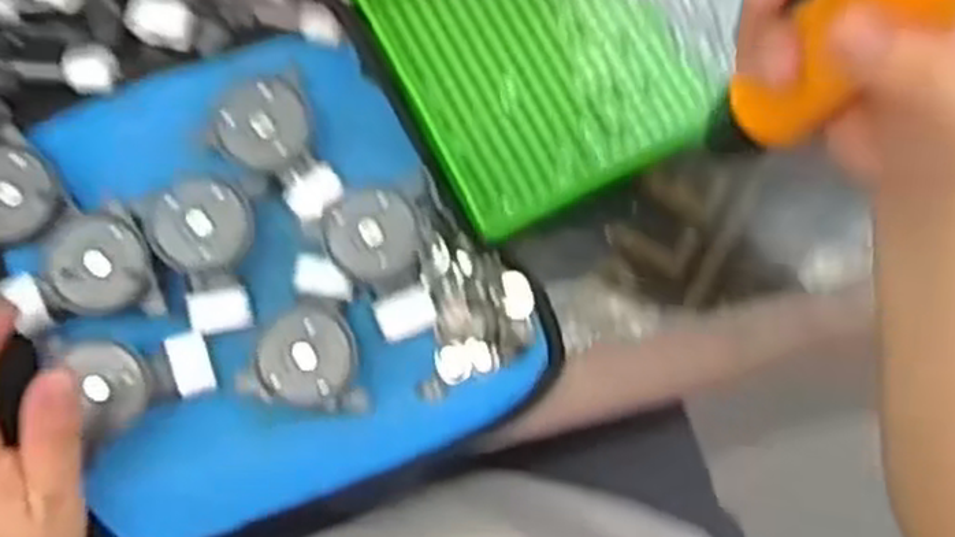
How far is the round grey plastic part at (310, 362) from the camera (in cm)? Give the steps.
Edges: (237, 388), (361, 388)
True size ≈ 5.3 cm
Size in the image = 361 − 237 = 124 px
Focal length ≈ 1000 px
Depth = focal length × true size ÷ size in the image = 1000 × 5.3 ÷ 124 = 42.7 cm
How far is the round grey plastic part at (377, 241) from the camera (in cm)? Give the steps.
Edges: (377, 188), (378, 295)
True size ≈ 4.6 cm
Size in the image = √((378 − 377)² + (295 − 188)²) = 107 px
Depth = focal length × true size ÷ size in the image = 1000 × 4.6 ÷ 107 = 43.0 cm
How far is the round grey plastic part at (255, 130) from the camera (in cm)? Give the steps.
Edges: (211, 124), (310, 124)
True size ≈ 4.3 cm
Size in the image = 310 − 211 = 99 px
Depth = focal length × true size ÷ size in the image = 1000 × 4.3 ÷ 99 = 43.4 cm
